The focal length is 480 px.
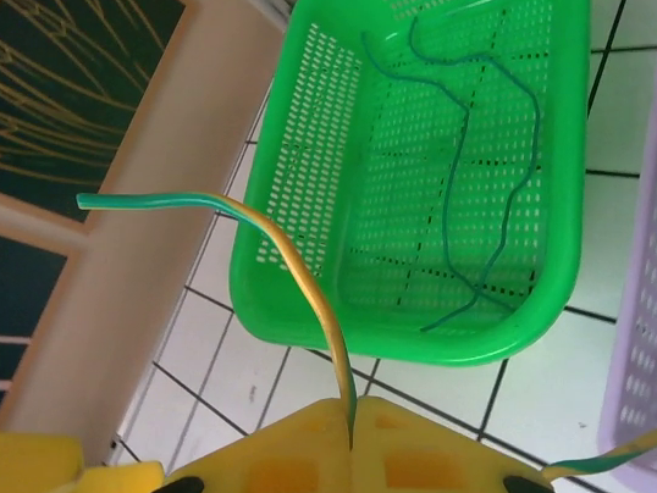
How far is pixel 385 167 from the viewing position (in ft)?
1.493

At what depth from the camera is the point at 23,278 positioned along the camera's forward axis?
556mm

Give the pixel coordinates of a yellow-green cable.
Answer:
(170, 199)

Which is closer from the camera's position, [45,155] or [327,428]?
[327,428]

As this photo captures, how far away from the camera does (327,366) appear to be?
428 millimetres

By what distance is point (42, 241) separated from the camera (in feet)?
1.842

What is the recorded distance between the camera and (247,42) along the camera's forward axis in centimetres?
69.1

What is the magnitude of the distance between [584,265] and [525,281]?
3.9 cm

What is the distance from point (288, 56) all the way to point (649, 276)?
345mm

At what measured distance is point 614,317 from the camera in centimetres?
29.8

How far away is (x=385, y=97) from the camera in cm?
48.6

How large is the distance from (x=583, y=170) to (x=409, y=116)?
232mm

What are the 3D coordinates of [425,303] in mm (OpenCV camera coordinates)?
(78, 45, 383)

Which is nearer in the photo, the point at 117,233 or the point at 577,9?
the point at 577,9

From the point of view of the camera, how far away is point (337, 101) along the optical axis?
1.568ft

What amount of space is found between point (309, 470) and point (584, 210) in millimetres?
324

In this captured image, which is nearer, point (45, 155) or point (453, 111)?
point (453, 111)

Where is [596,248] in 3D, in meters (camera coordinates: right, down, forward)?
(0.181, 0.001, 0.319)

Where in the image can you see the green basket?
[414,347]
